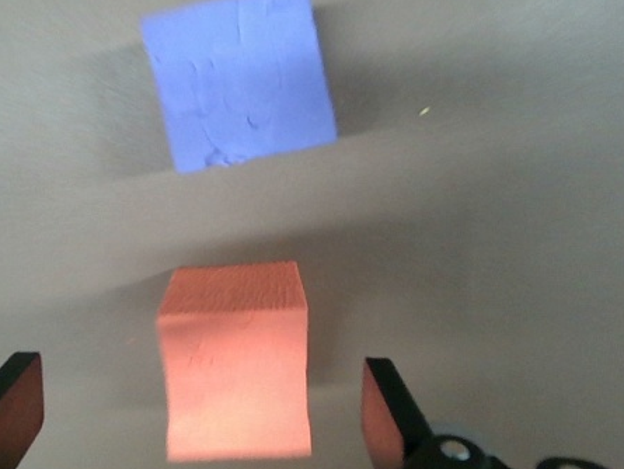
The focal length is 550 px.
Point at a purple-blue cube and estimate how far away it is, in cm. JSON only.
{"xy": [237, 63], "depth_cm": 19.4}
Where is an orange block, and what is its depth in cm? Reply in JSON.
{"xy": [230, 322], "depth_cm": 20.5}
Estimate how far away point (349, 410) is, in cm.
28.0
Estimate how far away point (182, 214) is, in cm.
26.5
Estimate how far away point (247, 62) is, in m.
0.19
